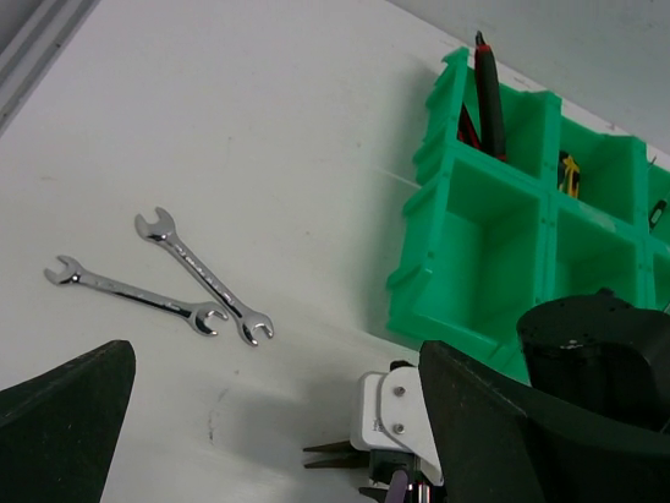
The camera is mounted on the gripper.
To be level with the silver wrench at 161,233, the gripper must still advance 8.8 inches.
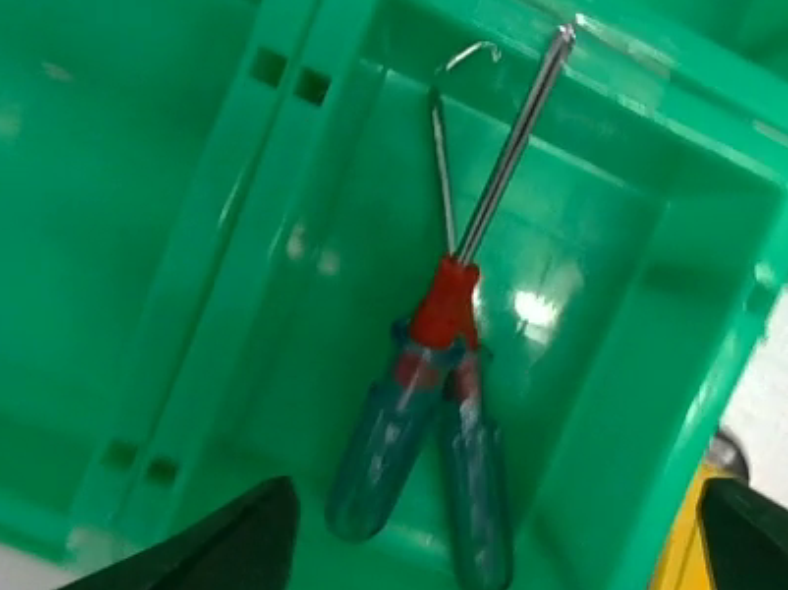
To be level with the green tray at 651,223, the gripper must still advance 4.7 inches.
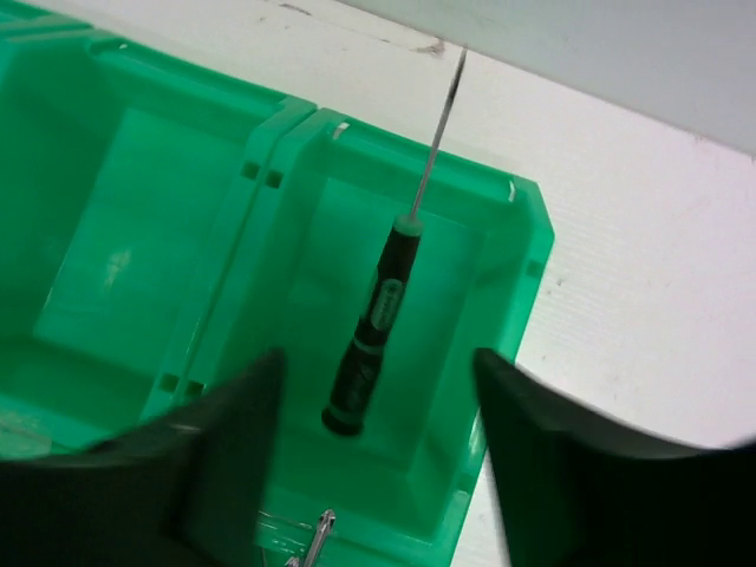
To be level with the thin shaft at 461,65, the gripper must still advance 7.9 inches.
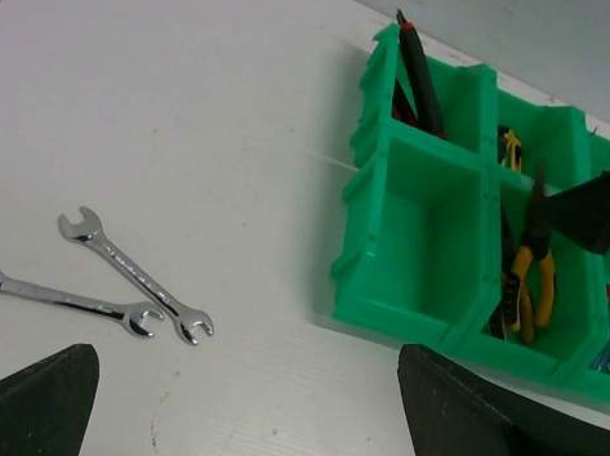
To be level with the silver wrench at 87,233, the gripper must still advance 8.7 inches.
